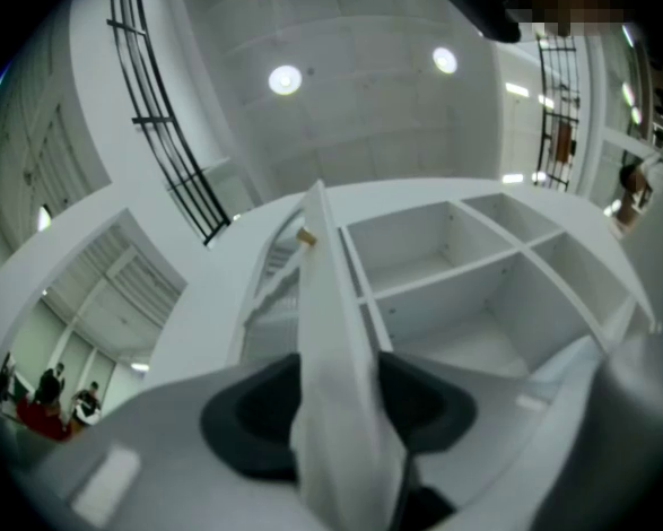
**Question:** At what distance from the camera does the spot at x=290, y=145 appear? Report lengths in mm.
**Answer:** About 3444 mm.

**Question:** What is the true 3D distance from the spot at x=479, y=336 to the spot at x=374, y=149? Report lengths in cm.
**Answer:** About 461.7 cm.

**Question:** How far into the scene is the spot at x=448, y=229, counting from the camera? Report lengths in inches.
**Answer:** About 22.0 in.

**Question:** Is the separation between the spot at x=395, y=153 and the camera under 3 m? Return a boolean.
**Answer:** False

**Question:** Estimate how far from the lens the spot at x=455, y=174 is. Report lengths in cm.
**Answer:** About 416.7 cm.

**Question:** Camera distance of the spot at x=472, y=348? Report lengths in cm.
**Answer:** About 35.6 cm.

